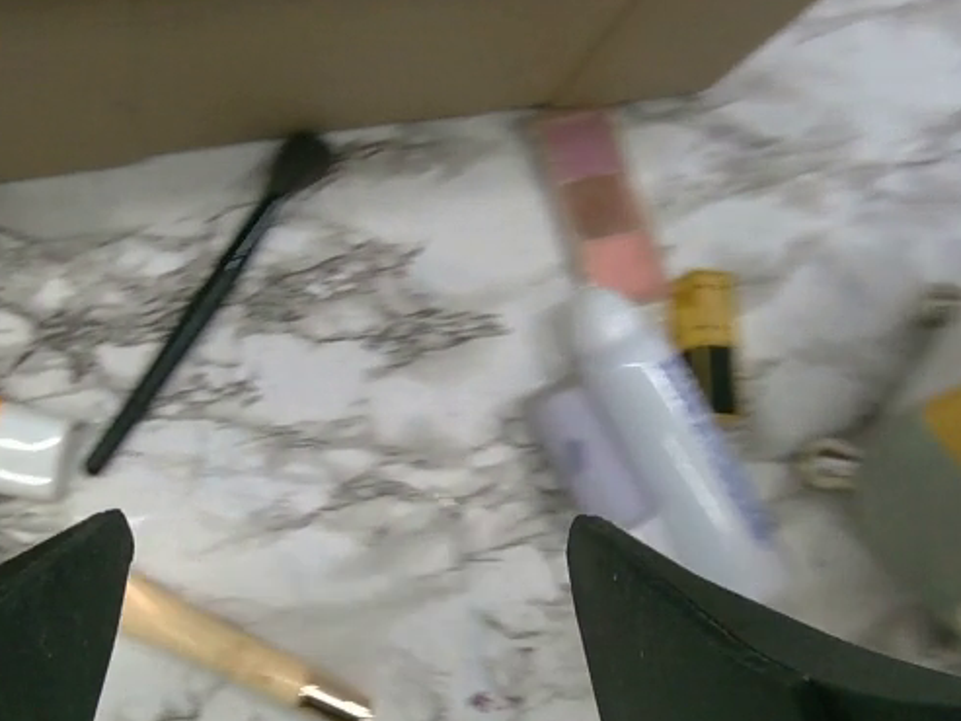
| lateral correction for the black brush | left |
| fingertip distance (the brush handle at x=156, y=616) | 7.0 inches |
| remaining end effector advance to the black brush | 9.2 inches |
